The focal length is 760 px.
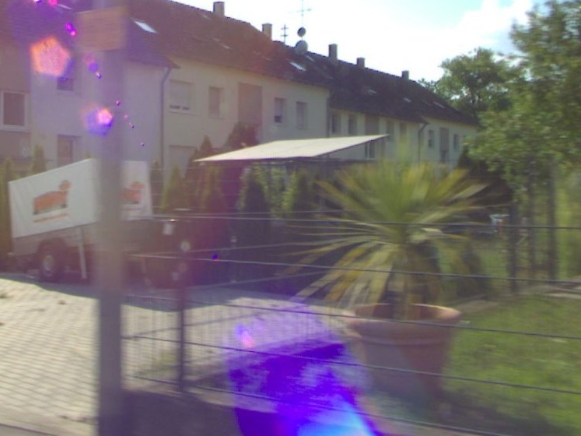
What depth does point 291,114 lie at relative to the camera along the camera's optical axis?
132 ft

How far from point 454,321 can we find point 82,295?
5.34 m

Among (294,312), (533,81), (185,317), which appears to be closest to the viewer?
(185,317)

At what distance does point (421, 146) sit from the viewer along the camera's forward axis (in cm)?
6049

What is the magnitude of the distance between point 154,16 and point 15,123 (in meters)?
12.5

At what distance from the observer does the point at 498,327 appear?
258 inches

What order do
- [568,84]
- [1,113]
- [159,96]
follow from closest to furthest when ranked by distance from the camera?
[568,84] < [1,113] < [159,96]

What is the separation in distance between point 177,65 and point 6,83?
394 inches

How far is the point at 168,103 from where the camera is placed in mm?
31589

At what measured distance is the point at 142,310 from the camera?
9000mm

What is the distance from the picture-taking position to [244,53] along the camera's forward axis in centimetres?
3836

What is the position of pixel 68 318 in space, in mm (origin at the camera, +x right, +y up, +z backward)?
(-2500, -1086, -8338)

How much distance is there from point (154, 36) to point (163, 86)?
3.41m

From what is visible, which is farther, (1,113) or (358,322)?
(1,113)

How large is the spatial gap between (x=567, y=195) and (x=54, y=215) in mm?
7064

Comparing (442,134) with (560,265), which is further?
(442,134)

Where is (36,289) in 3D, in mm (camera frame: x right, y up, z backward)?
(-3643, -995, -10554)

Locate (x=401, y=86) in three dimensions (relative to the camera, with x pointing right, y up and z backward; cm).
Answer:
(901, 1068, -6606)

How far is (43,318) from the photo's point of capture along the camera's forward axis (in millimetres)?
8243

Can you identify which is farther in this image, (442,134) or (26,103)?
(442,134)

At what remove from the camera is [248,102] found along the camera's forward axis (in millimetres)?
36841

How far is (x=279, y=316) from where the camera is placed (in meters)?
8.73

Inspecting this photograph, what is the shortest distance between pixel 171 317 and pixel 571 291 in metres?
4.38
